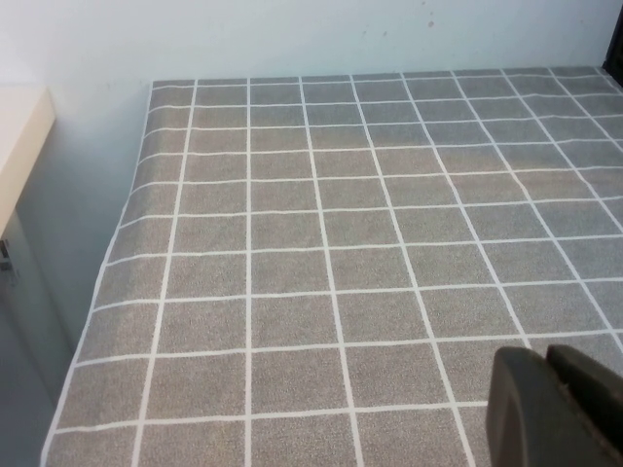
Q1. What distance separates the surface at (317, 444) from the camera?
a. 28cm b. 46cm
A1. a.

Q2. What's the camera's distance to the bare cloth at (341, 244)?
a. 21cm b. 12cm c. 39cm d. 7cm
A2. c.

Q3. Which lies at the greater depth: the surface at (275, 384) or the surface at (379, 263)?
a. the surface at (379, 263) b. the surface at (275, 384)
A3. a.

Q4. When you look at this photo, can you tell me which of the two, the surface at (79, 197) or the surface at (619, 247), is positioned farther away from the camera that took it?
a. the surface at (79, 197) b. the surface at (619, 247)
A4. a.

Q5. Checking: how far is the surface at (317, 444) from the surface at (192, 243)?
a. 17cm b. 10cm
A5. a.

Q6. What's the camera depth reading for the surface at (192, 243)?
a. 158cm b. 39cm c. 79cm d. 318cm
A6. b.

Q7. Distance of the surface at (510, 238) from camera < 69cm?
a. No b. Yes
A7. b.

